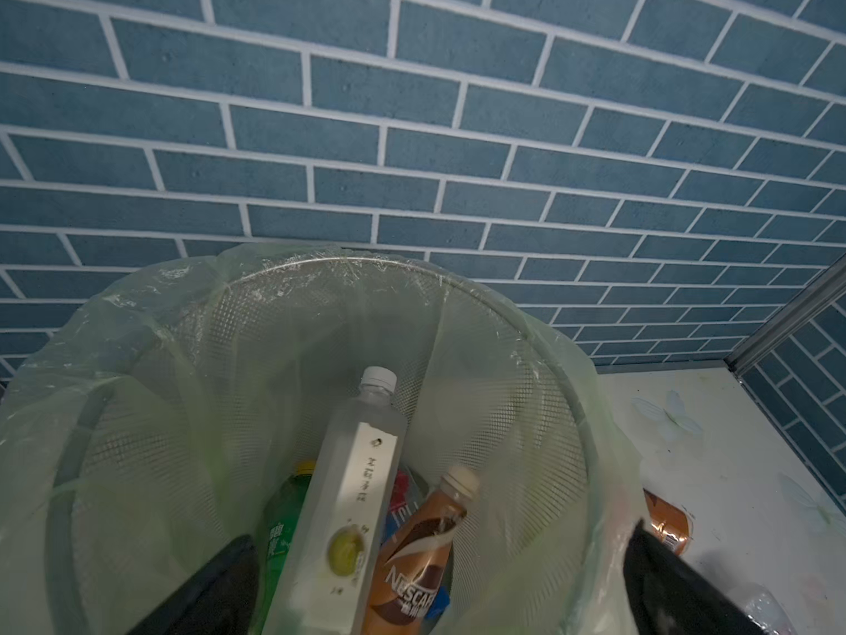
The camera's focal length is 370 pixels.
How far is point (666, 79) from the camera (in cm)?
34.4
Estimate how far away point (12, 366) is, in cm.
42.6
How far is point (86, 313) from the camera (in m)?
0.201
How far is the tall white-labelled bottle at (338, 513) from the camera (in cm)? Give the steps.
Physical span ≈ 5.2 cm
Edges: (303, 503), (384, 526)
Span in the image = sqrt((384 - 303)^2 + (526 - 503)^2) = 84 px
Depth = focal length * physical span / span in the image = 370 * 5.2 / 84 = 22.9 cm
